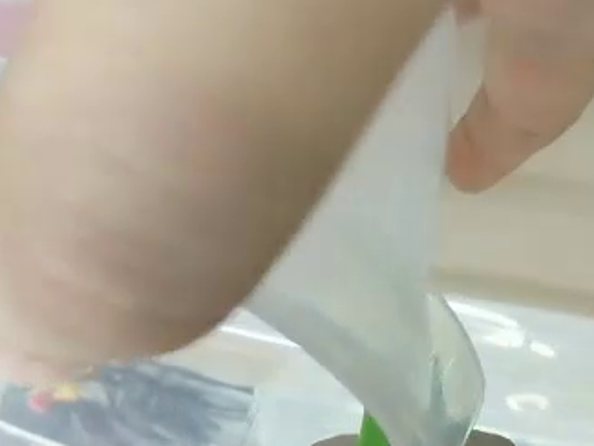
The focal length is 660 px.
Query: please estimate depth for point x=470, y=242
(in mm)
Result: ~363 millimetres
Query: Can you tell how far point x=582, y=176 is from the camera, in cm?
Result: ~30.6 centimetres
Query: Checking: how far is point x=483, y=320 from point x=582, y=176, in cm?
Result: ~12.6 centimetres
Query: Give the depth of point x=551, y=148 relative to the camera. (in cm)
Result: ~30.3 centimetres
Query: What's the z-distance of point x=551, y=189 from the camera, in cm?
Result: ~31.9 centimetres
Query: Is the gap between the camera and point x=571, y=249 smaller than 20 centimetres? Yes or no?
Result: no
